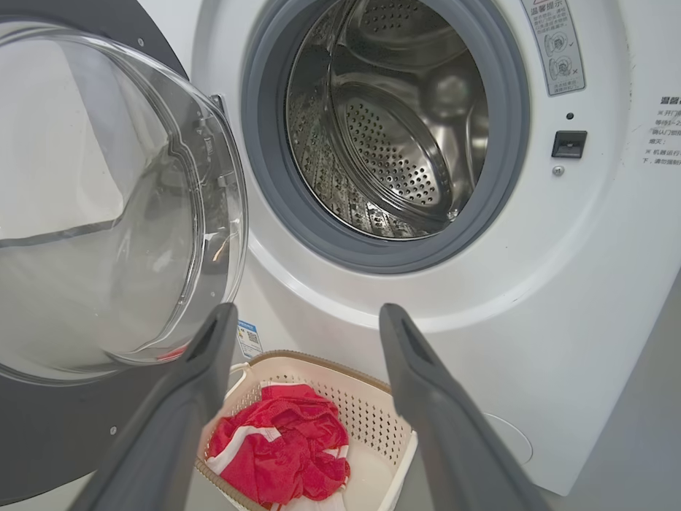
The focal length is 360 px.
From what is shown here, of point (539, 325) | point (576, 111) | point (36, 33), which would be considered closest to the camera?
point (36, 33)

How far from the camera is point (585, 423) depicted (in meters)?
0.40

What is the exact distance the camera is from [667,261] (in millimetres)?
297

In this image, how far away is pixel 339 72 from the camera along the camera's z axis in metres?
0.64

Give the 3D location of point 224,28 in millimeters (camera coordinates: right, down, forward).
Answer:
(-134, -264, 396)

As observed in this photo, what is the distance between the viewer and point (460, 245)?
396mm

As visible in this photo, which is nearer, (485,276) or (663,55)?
(663,55)

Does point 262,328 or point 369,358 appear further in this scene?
point 262,328

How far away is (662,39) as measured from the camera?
241 mm

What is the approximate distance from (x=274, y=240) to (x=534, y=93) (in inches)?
13.86

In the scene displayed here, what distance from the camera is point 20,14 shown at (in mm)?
199

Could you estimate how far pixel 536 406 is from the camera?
0.42 m

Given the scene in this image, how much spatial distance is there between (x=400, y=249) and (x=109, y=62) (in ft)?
1.14

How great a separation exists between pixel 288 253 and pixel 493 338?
0.922 ft

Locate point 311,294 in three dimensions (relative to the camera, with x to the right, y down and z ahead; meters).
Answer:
(-0.044, 0.057, 0.532)

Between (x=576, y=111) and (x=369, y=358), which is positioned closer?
(x=576, y=111)

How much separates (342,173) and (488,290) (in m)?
0.40

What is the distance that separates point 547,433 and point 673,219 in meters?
0.27

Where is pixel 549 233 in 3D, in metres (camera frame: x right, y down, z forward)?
(0.186, -0.020, 0.346)

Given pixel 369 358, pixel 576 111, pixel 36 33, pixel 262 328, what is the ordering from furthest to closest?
pixel 262 328 → pixel 369 358 → pixel 576 111 → pixel 36 33

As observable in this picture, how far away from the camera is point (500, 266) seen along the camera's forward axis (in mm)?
384

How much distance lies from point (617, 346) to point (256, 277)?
0.45 meters

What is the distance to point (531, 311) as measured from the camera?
0.37m
